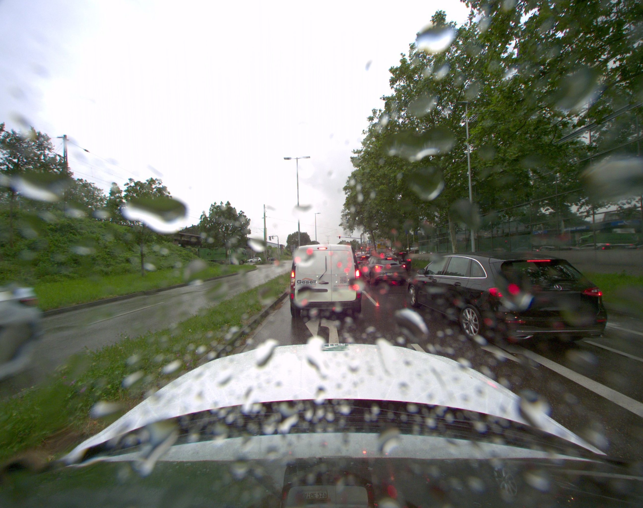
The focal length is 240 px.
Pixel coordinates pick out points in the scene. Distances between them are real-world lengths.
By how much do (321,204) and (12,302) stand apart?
17.3ft

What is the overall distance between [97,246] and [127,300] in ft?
51.6

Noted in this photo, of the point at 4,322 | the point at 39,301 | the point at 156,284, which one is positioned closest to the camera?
the point at 4,322

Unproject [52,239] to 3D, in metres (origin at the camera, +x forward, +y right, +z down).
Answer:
(18.80, -21.35, -0.98)

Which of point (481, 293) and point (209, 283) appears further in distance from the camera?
point (209, 283)

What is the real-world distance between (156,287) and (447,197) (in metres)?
20.2

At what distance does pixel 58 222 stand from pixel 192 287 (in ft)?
53.2

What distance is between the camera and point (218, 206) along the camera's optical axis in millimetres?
32125

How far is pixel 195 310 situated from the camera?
292 inches

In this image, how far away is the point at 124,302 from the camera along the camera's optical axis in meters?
11.6

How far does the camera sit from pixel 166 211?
16944 mm

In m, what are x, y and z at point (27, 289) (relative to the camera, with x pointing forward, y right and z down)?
(3.72, -4.61, 0.56)

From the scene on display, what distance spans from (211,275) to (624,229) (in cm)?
2918

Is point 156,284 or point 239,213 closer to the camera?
point 156,284

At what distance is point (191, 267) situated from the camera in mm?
27227

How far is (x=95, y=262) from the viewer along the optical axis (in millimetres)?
19202

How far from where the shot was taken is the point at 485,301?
3782mm

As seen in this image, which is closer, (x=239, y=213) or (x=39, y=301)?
(x=39, y=301)

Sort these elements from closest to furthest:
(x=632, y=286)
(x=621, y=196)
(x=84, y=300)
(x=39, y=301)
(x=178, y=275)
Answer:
(x=39, y=301) < (x=84, y=300) < (x=632, y=286) < (x=178, y=275) < (x=621, y=196)

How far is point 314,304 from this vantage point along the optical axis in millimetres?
5521

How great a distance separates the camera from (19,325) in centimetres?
353

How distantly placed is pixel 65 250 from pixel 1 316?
71.9 ft

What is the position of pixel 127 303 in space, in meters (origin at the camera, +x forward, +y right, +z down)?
(11.66, -9.62, 2.44)
